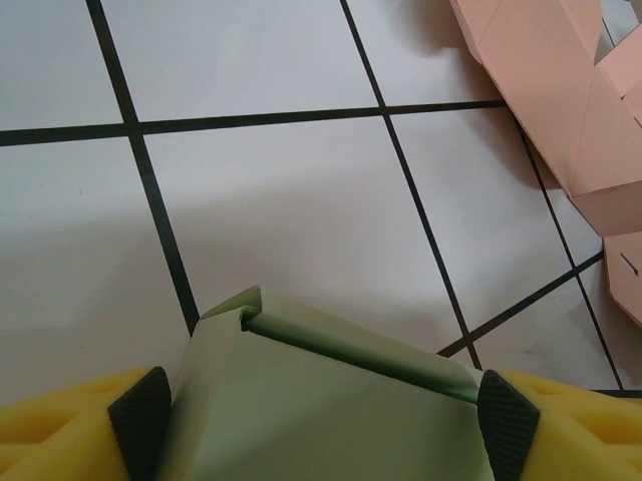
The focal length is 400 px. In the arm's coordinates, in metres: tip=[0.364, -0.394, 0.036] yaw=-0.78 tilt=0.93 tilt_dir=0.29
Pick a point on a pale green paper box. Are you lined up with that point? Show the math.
Pale green paper box: at (331, 411)
Going straight down, the gripper lands at: (325, 387)
Offset right in the picture ≈ -0.009 m
Offset up in the picture ≈ -0.004 m
Picture right, in the arm's axes = (cos(yaw), sin(yaw)) = (cos(-0.78), sin(-0.78)) = (0.711, -0.703)
Picture up, in the arm's axes = (-sin(yaw), cos(yaw)) = (0.703, 0.711)
Move = offset right × picture right + offset up × picture up = -0.009 × (0.711, -0.703) + (-0.004) × (0.703, 0.711) = (-0.009, 0.003) m
Target = tip + move = (0.364, -0.394) + (-0.009, 0.003) = (0.355, -0.391) m
Length of the move = √((-0.009)² + 0.003²) = 0.009 m
Lined up (within 0.02 m)? 0.009 < 0.02, so yes
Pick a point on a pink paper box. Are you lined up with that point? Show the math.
Pink paper box: at (562, 90)
Going straight down, the gripper lands at: (325, 387)
Offset right in the picture ≈ 0.188 m
Offset up in the picture ≈ 0.174 m
Picture right, in the arm's axes = (cos(yaw), sin(yaw)) = (cos(-0.78), sin(-0.78)) = (0.711, -0.703)
Picture up, in the arm's axes = (-sin(yaw), cos(yaw)) = (0.703, 0.711)
Move = offset right × picture right + offset up × picture up = 0.188 × (0.711, -0.703) + 0.174 × (0.703, 0.711) = (0.256, -0.008) m
Target = tip + move = (0.364, -0.394) + (0.256, -0.008) = (0.620, -0.402) m
Length of the move = √(0.256² + (-0.008)²) = 0.256 m
Lined up (within 0.02 m)? 0.256 ≥ 0.02, so no
